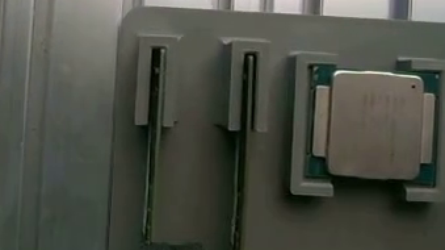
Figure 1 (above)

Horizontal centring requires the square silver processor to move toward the left.
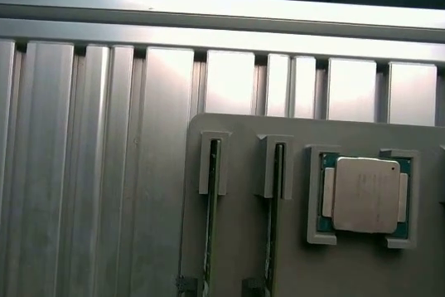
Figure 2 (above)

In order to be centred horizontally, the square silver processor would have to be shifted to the left.
